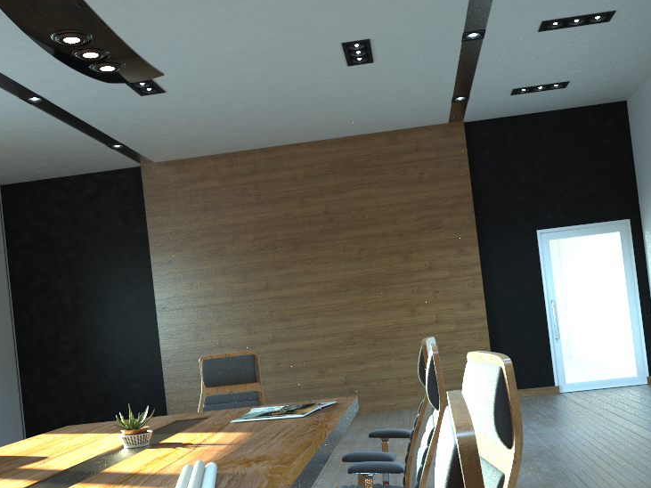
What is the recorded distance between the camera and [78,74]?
7.25 m

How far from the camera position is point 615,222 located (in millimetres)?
10297

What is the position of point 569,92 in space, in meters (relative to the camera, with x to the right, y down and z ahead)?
(2.97, -1.84, 9.71)

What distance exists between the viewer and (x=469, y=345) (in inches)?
405

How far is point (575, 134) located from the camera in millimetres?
10469

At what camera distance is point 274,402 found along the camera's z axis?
10.5 m

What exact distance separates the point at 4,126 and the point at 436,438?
292 inches

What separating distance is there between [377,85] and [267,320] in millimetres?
3640

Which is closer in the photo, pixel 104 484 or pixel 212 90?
pixel 104 484

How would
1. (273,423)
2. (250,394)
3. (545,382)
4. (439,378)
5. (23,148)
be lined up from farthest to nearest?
(545,382)
(23,148)
(250,394)
(273,423)
(439,378)

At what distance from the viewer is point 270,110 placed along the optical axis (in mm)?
9090

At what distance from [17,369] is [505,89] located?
7.55 meters

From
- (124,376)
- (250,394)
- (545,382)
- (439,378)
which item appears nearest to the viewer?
(439,378)

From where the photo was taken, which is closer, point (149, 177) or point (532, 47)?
point (532, 47)

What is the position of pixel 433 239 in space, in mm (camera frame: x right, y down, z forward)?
(1428, -62, 10465)

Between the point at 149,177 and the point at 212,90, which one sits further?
the point at 149,177

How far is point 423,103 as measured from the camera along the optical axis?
9505 millimetres

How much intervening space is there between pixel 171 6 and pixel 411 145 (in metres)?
5.13

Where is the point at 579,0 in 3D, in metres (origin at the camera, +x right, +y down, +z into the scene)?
(2.14, -2.05, 6.80)

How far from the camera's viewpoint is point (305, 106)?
9069mm

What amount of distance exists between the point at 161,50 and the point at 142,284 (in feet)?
15.6

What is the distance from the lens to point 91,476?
8.91ft

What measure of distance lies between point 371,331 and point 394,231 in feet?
4.46
